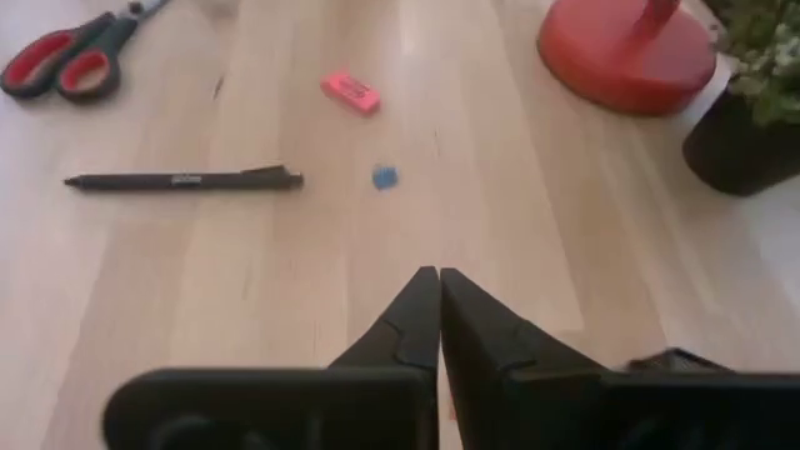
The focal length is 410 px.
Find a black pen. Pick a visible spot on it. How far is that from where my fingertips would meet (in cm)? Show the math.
Where the fingertips would meet: at (437, 291), depth ≈ 10.9 cm
Black pen: at (189, 181), depth ≈ 25.7 cm
Forward = object depth − fingertip depth = 25.7 − 10.9 = 14.8 cm
Right of the fingertips ≈ -14.3 cm
Down from the fingertips ≈ -4.4 cm
Straight-line distance = √(forward² + right² + down²) = √(14.8² + (-14.3)² + (-4.4)²) = 21.0 cm
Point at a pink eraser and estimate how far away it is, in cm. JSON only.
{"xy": [351, 90], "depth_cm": 30.7}
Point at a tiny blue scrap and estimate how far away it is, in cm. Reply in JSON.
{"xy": [384, 178], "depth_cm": 27.6}
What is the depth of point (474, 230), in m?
0.262
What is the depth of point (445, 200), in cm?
27.1
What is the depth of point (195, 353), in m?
0.210
